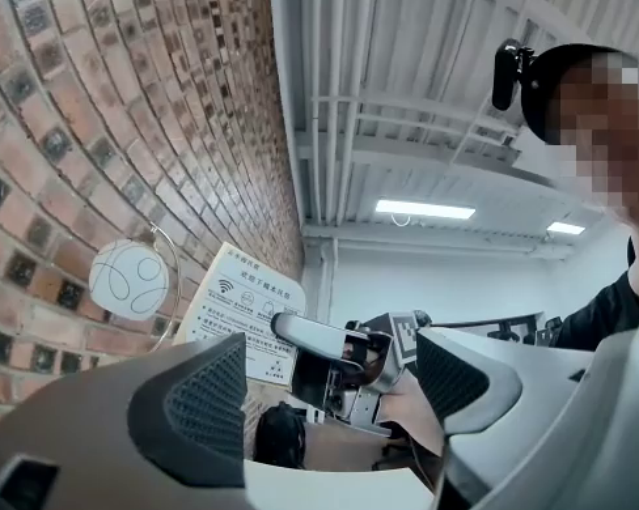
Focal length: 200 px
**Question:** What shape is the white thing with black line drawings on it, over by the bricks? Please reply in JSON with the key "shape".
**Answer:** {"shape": "round"}

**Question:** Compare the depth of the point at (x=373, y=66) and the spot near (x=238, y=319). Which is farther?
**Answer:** the point at (x=373, y=66)

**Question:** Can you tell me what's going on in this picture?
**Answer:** A gripper's two jaws frame a tilted indoor view with a brick surface, a printed sign with Chinese text, some robotic equipment, and a person in a black cap with a blurred-out face.

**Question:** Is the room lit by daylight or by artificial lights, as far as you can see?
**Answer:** Bright artificial lights on the ceiling are lighting the room.

